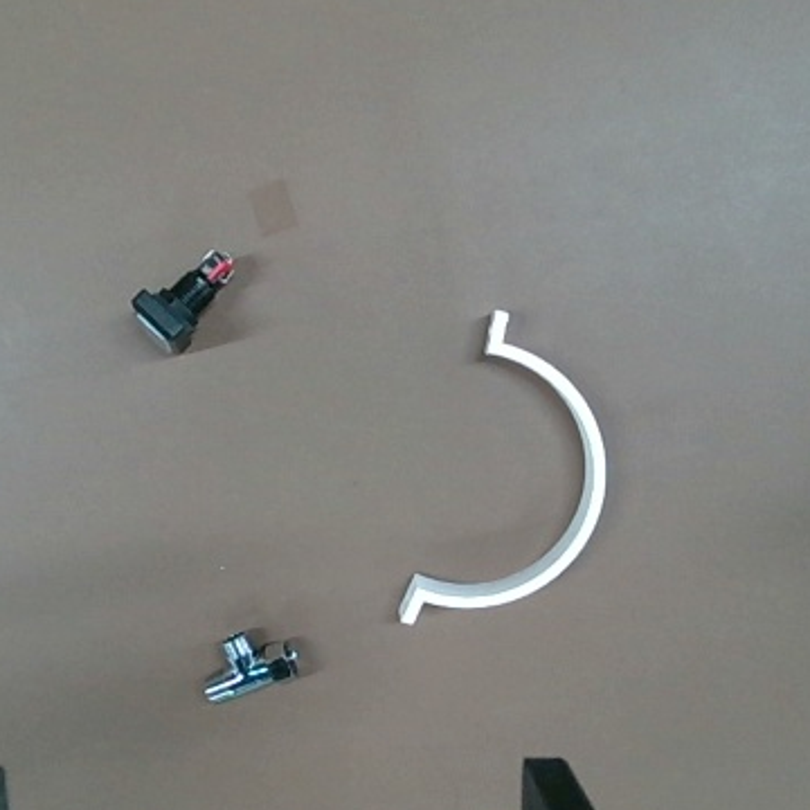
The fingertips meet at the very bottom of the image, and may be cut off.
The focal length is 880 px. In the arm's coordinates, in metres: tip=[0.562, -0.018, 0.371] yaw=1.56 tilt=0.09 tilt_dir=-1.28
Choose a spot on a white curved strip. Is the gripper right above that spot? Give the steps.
White curved strip: at (424, 590)
Spot straight below the gripper: (360, 484)
Gap right in the image ≈ 0.038 m
Gap up in the image ≈ -0.063 m
Image right, in the arm's axes = (cos(yaw), sin(yaw)) = (cos(1.56), sin(1.56)) = (0.011, 1.000)
Image up, in the arm's axes = (-sin(yaw), cos(yaw)) = (-1.000, 0.011)
Move = gap right × image right + gap up × image up = 0.038 × (0.011, 1.000) + (-0.063) × (-1.000, 0.011) = (0.063, 0.037) m
New position = tip + move = (0.562, -0.018) + (0.063, 0.037) = (0.625, 0.019) m
Distance to move = √(0.063² + 0.037²) = 0.073 m
Lined up (within 0.02 m)? 0.073 ≥ 0.02, so no
